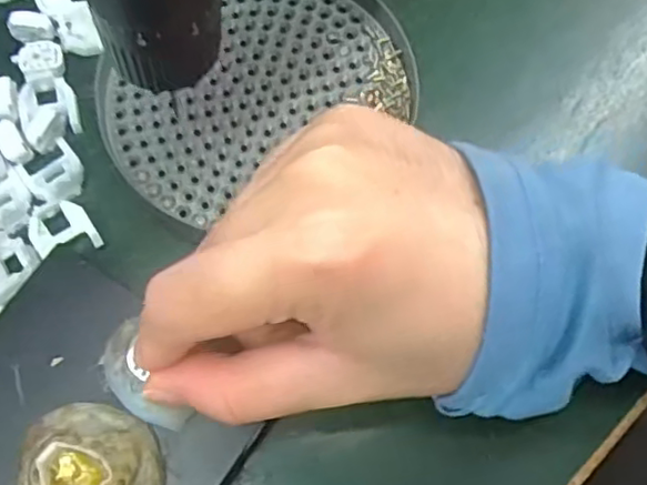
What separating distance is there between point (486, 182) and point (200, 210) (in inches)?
4.23

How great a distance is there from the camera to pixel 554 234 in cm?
18.2

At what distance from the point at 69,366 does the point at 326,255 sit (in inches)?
4.45

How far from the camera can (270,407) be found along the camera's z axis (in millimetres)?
189

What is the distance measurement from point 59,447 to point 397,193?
0.409 ft

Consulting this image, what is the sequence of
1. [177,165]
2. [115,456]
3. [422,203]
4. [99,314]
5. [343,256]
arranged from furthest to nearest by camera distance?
[177,165], [99,314], [115,456], [422,203], [343,256]

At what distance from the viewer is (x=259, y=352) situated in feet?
0.64

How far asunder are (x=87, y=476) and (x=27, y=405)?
0.104 ft

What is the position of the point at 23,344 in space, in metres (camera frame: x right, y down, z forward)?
(-0.099, 0.034, 0.228)

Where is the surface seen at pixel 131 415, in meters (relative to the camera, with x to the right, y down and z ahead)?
(-0.060, 0.054, 0.217)

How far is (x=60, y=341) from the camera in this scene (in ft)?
0.74

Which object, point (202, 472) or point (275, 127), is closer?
point (202, 472)

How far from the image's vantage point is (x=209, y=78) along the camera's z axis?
269 millimetres

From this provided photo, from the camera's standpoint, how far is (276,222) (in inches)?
6.28

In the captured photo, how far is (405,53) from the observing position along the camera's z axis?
10.59 inches

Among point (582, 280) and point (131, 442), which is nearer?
point (582, 280)

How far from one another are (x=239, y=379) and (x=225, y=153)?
99 mm

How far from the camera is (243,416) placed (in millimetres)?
192

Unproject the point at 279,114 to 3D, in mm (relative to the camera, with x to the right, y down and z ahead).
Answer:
(-17, -48, 266)

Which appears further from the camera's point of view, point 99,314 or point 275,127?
point 275,127

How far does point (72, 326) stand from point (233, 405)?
7.0 centimetres

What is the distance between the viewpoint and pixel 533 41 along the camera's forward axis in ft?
0.96

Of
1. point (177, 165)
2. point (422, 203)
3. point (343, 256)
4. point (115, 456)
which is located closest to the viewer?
point (343, 256)
